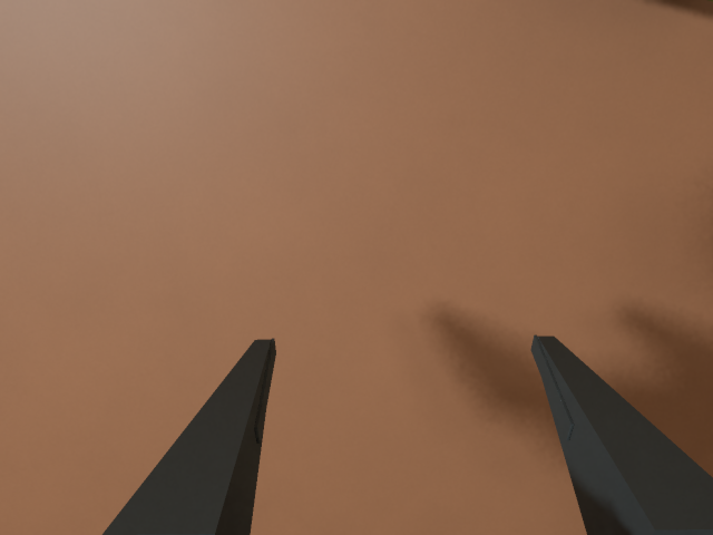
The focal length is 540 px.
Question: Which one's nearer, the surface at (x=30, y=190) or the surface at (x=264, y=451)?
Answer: surface at (x=30, y=190)

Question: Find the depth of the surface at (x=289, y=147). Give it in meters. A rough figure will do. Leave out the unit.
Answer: 0.18

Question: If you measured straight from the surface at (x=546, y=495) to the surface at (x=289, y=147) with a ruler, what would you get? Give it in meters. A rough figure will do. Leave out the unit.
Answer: 0.18

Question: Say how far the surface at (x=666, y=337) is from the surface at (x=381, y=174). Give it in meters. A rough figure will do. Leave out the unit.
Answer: 0.12

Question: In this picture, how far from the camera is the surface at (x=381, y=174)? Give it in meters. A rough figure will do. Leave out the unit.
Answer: 0.18

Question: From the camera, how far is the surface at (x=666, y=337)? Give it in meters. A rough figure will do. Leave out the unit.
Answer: 0.20

